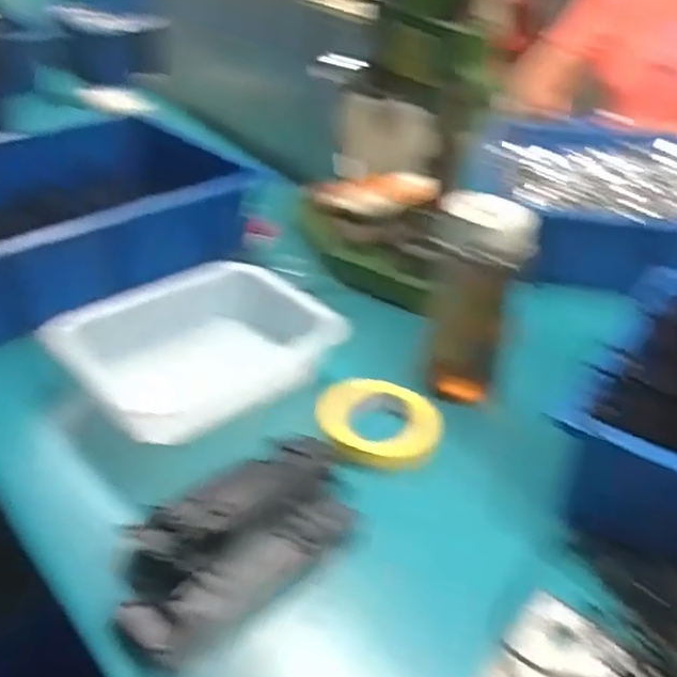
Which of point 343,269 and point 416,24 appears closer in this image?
point 416,24

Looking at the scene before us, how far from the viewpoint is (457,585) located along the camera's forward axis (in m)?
0.56

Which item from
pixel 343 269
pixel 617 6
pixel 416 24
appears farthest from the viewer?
pixel 617 6

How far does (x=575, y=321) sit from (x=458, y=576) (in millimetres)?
304

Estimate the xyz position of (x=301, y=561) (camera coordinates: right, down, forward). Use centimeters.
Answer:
(-2.8, 16.8, 56.2)

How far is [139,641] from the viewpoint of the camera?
1.625ft

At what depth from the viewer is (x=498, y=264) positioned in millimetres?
697

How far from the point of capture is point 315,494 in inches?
23.87

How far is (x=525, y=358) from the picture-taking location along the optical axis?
75.2cm

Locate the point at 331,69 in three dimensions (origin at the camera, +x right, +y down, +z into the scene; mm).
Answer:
(-8, -312, 855)

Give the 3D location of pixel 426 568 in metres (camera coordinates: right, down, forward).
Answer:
(0.067, 0.176, 0.569)

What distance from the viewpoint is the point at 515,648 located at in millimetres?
523

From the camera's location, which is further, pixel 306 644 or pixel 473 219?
pixel 473 219

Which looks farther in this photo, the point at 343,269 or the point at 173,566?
the point at 343,269

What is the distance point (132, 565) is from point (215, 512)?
74mm

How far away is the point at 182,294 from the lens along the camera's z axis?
2.459 ft

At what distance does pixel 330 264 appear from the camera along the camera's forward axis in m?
1.00

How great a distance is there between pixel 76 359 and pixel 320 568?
31.4 centimetres

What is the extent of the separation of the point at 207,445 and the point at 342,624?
7.27 inches

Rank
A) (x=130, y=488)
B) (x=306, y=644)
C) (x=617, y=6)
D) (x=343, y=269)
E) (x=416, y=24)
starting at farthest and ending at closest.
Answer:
(x=617, y=6)
(x=343, y=269)
(x=416, y=24)
(x=130, y=488)
(x=306, y=644)

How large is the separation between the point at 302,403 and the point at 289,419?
0.03 m

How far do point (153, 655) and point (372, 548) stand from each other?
178 millimetres

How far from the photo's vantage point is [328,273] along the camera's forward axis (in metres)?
1.00
